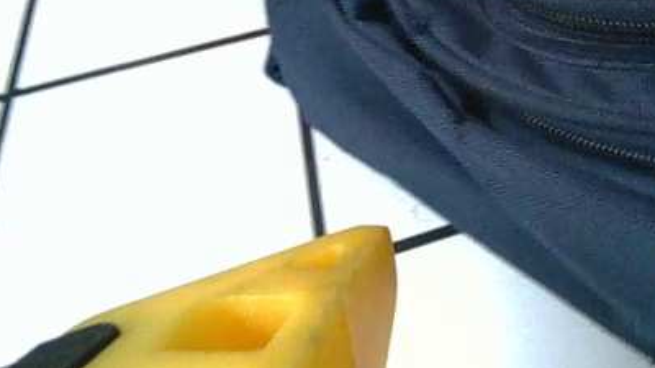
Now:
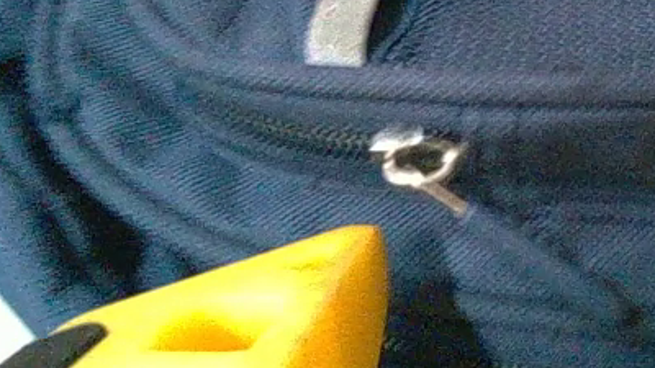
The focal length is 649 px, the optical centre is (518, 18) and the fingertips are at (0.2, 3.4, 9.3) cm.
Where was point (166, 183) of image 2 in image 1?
[502, 67]
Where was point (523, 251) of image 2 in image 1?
out of view
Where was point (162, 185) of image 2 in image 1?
[500, 69]
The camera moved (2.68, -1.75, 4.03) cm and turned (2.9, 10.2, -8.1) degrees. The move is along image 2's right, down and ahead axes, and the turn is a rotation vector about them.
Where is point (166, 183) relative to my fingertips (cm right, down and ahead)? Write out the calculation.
Same point in image 1: (502, 67)
Lens distortion: small
With the camera's turn undone = (502, 67) rotated by (-2.9, -10.2, 8.1) degrees = (375, 90)
Disparity in x = 375 - 166 = 209 px
Pixels from centre = 375 - 518 = -143 px
Depth = (focal length × move right - pixels from centre × move ahead) / disparity = (649 × 2.68 - (-143) × 4.03) / 209 = (1739.32 - (-576.29)) / 209 = 2315.61 / 209 = 11.1 cm
Right of the camera = (x - centre x) × depth / focal length = (166 - 518) × 11.1 / 649 = -6.0 cm
Down from the camera = (y - centre y) × depth / focal length = (183 - 18) × 11.1 / 649 = 2.8 cm
Offset = (right, down, depth) - fingertips = (-6.0, 2.8, 11.1) - (0.2, 3.4, 9.3) = (-6.2, -0.6, 1.8) cm
Between the fingers? no
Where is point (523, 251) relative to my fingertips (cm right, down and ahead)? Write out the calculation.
Same point in image 1: out of view, so can't triangulate
Depth ≈ 9.8 cm
Right of the camera = (x - centre x) × depth / focal length = (523 - 518) × 9.8 / 649 = 0.1 cm
Down from the camera = (y - centre y) × depth / focal length = (251 - 18) × 9.8 / 649 = 3.5 cm
Offset = (right, down, depth) - fingertips = (0.1, 3.5, 9.8) - (0.2, 3.4, 9.3) = (-0.1, 0.1, 0.5) cm
Between the fingers? yes
